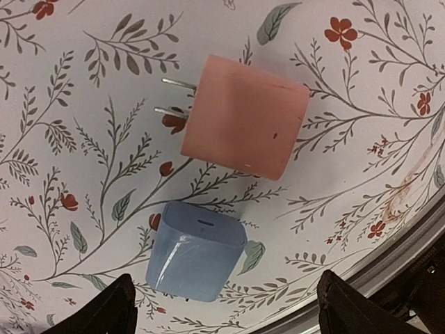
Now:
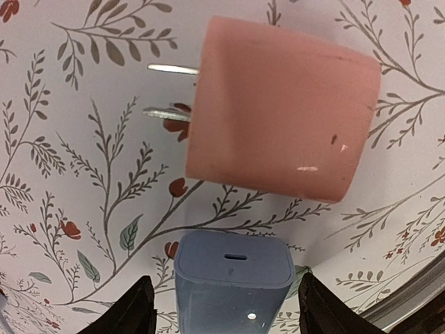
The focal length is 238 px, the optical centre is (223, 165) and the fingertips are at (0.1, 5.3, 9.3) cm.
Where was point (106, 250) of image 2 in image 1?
[98, 221]
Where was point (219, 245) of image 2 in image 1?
[194, 213]
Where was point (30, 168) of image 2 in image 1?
[41, 146]
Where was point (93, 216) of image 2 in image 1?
[93, 189]
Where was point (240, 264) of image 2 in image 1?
[209, 227]
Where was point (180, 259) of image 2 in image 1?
[165, 216]
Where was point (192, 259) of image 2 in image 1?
[174, 218]
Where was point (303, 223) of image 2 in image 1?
[257, 204]
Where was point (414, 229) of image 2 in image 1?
[350, 220]
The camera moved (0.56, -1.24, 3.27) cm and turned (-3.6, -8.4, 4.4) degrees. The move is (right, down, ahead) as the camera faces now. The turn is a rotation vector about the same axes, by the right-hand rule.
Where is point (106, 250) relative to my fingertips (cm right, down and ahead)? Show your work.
In image 1: (98, 221)
Lens distortion: too large to triangulate
Depth ≈ 10.2 cm
Right of the camera ≈ -5.8 cm
Down from the camera ≈ 4.2 cm
From the fingertips = (right, down, depth) - fingertips = (-5.8, 4.2, 10.2) - (0.1, 5.3, 9.3) = (-5.9, -1.1, 0.9) cm
Is that point where the fingertips would close? no
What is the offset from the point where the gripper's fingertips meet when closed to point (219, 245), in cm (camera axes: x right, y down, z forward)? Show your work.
In image 1: (194, 213)
Lens distortion: small
With the camera's turn undone = (194, 213) rotated by (3.6, 8.4, -4.4) degrees = (232, 198)
Parallax in y = 198 - 245 = -47 px
Pixels from centre = 198 - 165 = 33 px
Depth = (focal length × move down - pixels from centre × move ahead) / parallax = (238 × (-1.24) - 33 × 3.27) / (-47) = (-295.12 - 107.91) / (-47) = -403.03 / (-47) = 8.6 cm
Right of the camera = (x - centre x) × depth / focal length = (219 - 223) × 8.6 / 238 = -0.1 cm
Down from the camera = (y - centre y) × depth / focal length = (245 - 165) × 8.6 / 238 = 2.9 cm
From the fingertips = (right, down, depth) - fingertips = (-0.1, 2.9, 8.6) - (0.1, 5.3, 9.3) = (-0.2, -2.4, -0.7) cm
Is that point where the fingertips would close? no
